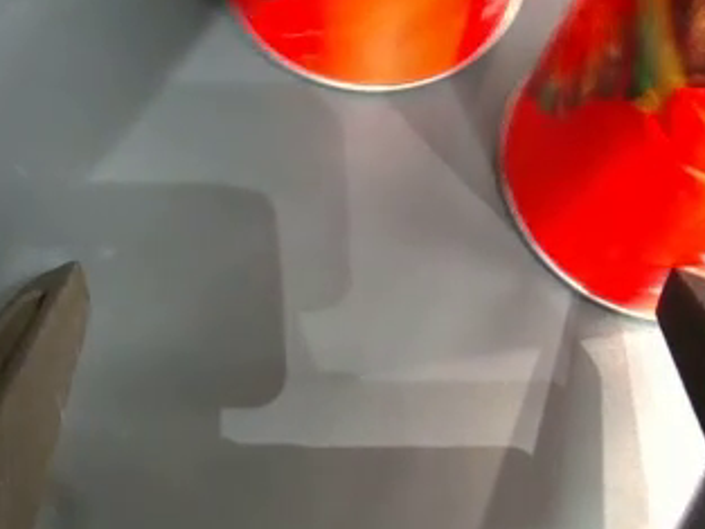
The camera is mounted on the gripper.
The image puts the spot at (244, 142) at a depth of 6 inches.
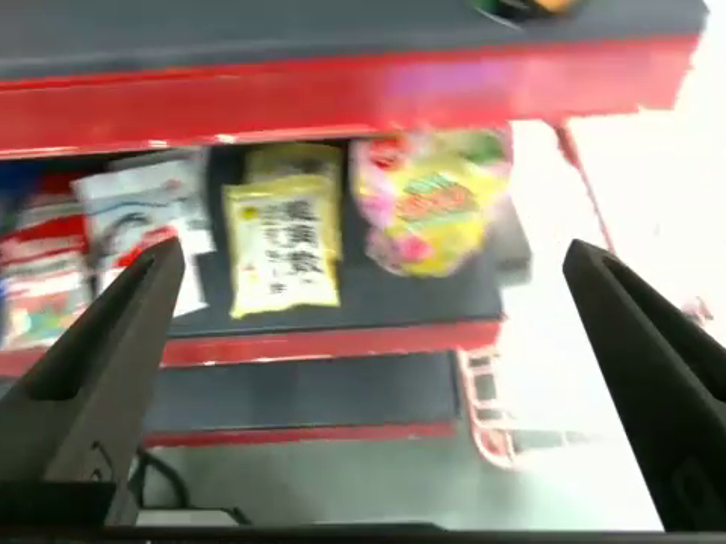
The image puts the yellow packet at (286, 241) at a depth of 25 inches.
